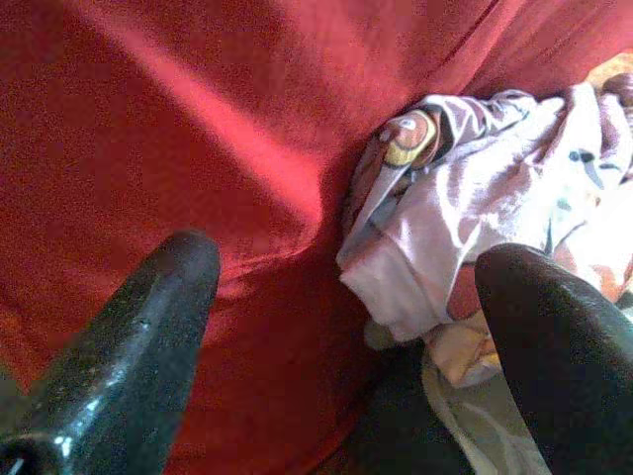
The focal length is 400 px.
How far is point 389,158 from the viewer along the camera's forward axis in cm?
27.3

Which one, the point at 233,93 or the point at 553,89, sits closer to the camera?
the point at 233,93

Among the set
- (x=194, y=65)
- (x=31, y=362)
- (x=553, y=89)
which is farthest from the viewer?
(x=553, y=89)

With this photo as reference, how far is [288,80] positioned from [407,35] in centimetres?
8.0

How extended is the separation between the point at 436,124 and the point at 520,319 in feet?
0.81

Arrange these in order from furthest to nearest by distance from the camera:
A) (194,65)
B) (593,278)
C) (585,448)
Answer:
(593,278)
(194,65)
(585,448)

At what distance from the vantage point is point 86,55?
115mm

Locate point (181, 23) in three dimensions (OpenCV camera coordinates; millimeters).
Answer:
(-41, -66, 120)

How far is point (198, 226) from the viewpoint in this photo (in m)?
0.20

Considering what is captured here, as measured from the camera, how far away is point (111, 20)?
110 mm

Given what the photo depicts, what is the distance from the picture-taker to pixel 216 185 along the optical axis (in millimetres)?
184

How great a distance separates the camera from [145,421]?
0.06 meters

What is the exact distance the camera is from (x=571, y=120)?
1.239ft

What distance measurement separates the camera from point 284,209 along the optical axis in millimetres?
233

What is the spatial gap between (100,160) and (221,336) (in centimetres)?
18.4

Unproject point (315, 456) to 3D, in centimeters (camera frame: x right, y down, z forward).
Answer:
(-0.1, 29.6, 53.7)

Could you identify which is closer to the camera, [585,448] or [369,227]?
[585,448]

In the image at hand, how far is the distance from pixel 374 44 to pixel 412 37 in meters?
0.03

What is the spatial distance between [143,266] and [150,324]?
0.69 inches

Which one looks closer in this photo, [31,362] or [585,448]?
[585,448]

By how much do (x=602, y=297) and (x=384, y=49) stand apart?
0.17m

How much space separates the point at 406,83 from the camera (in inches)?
10.00

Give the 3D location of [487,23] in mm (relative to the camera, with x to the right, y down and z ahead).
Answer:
(111, -140, 254)
